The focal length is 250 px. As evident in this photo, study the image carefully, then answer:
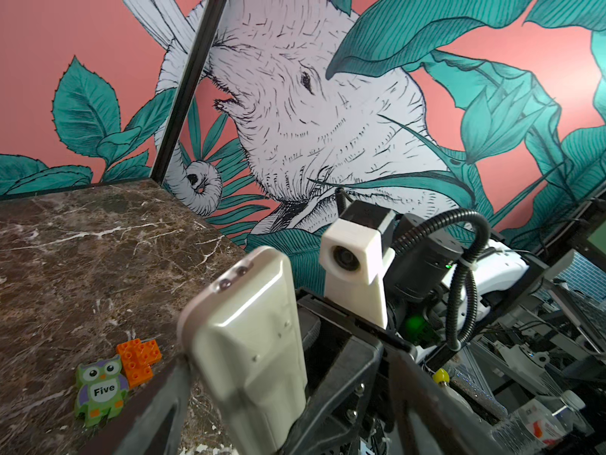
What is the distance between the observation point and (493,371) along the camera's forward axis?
111.0cm

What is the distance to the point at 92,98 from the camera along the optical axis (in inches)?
21.24

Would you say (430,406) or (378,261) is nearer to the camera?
(430,406)

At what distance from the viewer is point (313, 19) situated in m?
0.63

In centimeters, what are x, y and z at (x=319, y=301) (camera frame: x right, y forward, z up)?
(1.3, 21.3, -5.7)

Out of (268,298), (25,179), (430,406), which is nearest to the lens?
(430,406)

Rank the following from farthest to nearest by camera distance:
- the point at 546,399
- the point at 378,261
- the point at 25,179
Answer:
the point at 546,399, the point at 25,179, the point at 378,261

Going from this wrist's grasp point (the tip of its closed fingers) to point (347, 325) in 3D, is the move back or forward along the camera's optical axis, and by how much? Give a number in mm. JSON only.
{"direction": "forward", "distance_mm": 93}

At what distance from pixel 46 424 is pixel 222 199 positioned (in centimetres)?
61.7

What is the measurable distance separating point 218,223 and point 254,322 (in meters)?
0.80

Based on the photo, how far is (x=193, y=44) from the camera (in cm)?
69.2

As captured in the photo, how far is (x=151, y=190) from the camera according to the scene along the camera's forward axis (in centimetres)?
73.6

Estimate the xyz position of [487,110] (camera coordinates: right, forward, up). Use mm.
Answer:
(413, 590, 245)

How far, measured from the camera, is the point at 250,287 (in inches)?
3.61

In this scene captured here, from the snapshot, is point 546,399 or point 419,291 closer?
point 419,291

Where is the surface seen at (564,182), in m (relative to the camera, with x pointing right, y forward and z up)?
(0.581, 0.600, 0.094)

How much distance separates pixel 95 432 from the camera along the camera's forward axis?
30.0 cm

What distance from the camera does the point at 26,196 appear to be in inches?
19.03

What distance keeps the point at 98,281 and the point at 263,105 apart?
1.837ft

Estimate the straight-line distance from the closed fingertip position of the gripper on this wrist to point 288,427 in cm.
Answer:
5.5

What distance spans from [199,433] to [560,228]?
822 millimetres

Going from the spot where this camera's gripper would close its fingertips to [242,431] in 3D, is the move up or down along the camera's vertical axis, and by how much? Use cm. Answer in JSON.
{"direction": "down", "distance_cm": 3.0}

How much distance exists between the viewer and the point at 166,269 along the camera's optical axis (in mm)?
548

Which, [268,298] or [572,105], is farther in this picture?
[572,105]

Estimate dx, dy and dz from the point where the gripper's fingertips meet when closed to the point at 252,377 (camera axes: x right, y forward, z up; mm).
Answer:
(-13, 0, -4)

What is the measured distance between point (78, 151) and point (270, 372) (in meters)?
0.74

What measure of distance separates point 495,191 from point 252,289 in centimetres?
73.1
